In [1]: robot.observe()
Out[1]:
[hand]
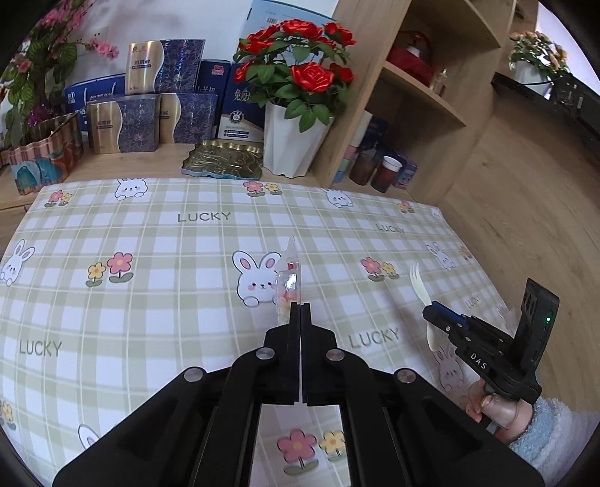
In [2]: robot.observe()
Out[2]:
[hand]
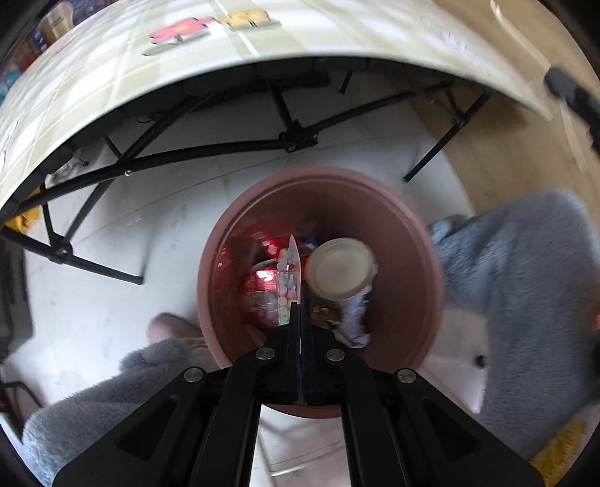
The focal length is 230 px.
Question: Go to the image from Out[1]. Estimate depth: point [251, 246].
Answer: 35.3 centimeters

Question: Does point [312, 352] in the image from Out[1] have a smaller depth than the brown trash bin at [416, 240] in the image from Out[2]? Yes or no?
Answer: yes

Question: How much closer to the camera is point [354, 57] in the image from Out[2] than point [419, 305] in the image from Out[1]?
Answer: 29.1 centimeters

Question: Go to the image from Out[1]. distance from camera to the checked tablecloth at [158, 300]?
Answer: 24.2 centimeters

